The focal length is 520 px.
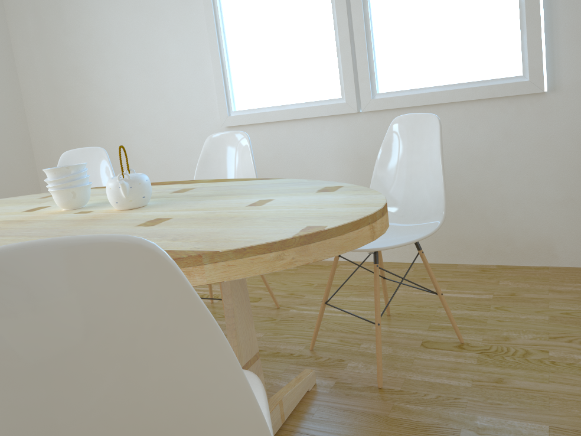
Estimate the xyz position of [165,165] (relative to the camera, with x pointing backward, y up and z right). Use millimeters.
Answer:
(-3678, 374, -883)

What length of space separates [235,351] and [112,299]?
1007 mm

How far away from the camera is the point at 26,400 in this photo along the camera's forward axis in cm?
64

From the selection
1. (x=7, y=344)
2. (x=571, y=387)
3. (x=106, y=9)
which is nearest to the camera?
(x=7, y=344)

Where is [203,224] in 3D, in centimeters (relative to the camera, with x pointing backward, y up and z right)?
(-136, -2, -23)

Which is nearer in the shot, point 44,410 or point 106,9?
point 44,410

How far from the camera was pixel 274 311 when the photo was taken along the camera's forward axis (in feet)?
8.60

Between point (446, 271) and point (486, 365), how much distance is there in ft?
3.26

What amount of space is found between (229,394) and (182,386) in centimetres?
7

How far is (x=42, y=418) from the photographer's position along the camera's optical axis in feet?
2.13

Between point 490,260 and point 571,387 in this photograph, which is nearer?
point 571,387

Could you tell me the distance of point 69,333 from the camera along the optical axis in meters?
0.60

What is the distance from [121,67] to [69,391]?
339 cm

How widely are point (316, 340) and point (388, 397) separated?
52cm

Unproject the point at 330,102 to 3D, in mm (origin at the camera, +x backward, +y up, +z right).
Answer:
(-2997, 670, 232)

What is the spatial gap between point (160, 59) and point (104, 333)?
3.18 m

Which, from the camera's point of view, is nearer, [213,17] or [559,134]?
[559,134]

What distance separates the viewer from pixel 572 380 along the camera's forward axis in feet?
5.76

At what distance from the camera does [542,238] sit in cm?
272

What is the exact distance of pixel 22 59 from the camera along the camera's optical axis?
404cm

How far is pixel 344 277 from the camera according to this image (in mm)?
2964

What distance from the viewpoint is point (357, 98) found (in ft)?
9.61

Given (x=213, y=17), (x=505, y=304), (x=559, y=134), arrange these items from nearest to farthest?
1. (x=505, y=304)
2. (x=559, y=134)
3. (x=213, y=17)
